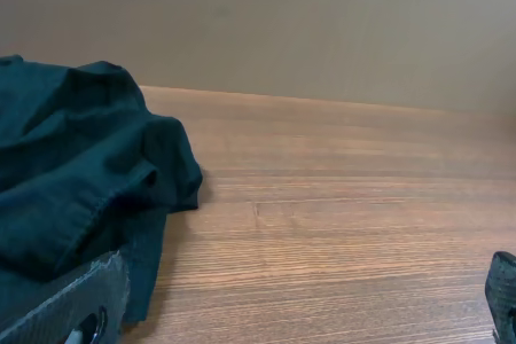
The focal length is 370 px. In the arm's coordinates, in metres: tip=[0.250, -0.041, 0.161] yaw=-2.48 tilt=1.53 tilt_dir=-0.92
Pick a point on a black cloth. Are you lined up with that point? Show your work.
Black cloth: at (71, 170)
Going straight down, the gripper lands: below the picture
Gap right in the picture ≈ -0.144 m
Gap up in the picture ≈ 0.139 m
Picture right, in the arm's axes = (cos(yaw), sin(yaw)) = (cos(-2.48), sin(-2.48)) = (-0.789, -0.614)
Picture up, in the arm's axes = (-sin(yaw), cos(yaw)) = (0.614, -0.789)
Move = gap right × picture right + gap up × picture up = -0.144 × (-0.789, -0.614) + 0.139 × (0.614, -0.789) = (0.199, -0.021) m
Target = tip + move = (0.250, -0.041) + (0.199, -0.021) = (0.449, -0.062) m
Length of the move = √(0.199² + (-0.021)²) = 0.200 m
Lined up (within 0.02 m)? 0.200 ≥ 0.02, so no
